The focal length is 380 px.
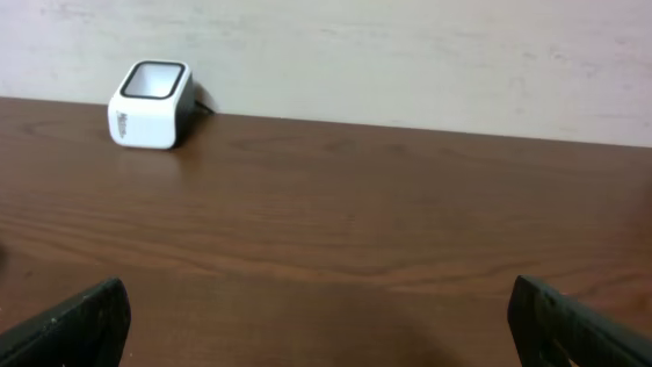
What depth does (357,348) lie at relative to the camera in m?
0.268

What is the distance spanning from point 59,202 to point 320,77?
0.374 m

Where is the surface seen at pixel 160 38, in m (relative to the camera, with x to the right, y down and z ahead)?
(-0.247, -0.216, 0.547)

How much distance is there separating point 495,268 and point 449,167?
0.610 feet

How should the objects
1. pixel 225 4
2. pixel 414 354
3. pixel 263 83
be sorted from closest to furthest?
1. pixel 414 354
2. pixel 225 4
3. pixel 263 83

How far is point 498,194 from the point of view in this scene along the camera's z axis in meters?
0.457

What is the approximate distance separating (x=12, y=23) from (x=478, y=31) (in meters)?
0.692

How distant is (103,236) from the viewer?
34.6 centimetres

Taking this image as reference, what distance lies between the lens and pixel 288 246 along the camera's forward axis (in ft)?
1.152

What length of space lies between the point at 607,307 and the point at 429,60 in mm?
373

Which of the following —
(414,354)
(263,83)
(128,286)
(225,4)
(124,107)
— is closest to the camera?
(414,354)

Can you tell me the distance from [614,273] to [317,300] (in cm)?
28.0

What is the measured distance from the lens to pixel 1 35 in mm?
558

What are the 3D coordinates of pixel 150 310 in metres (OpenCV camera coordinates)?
(-0.132, 0.096, 0.280)

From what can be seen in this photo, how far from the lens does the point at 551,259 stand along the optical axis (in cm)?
36.5

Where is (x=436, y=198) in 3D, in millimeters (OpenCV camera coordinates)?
(128, 17, 440)

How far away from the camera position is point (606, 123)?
1.938 ft

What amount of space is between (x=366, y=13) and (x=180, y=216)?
366 millimetres

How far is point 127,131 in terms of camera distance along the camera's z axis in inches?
18.60

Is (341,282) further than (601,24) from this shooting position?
No

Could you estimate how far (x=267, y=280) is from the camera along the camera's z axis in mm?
315

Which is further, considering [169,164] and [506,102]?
[506,102]

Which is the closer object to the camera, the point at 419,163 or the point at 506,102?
the point at 419,163
